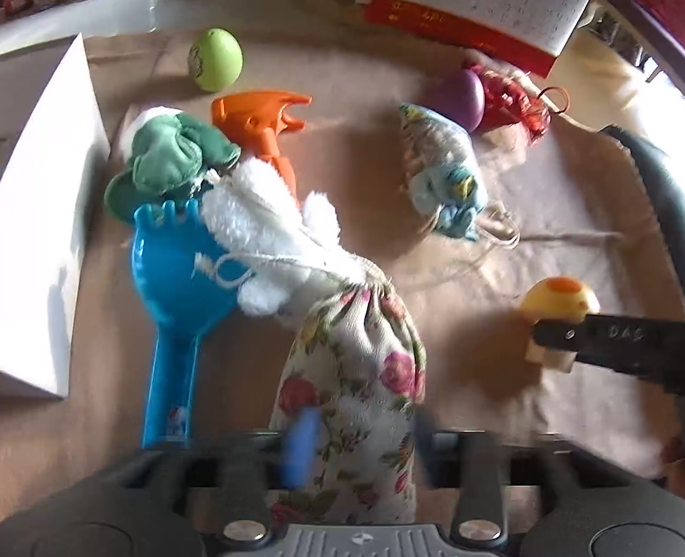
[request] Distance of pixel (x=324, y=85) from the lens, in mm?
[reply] 307 mm
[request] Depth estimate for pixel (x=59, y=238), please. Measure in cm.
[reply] 19.7 cm
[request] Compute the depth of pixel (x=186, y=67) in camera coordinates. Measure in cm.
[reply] 28.8 cm
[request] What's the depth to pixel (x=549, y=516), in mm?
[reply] 55 mm
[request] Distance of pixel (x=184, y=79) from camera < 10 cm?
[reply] no
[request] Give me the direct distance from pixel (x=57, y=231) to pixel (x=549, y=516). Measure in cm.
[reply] 26.3 cm
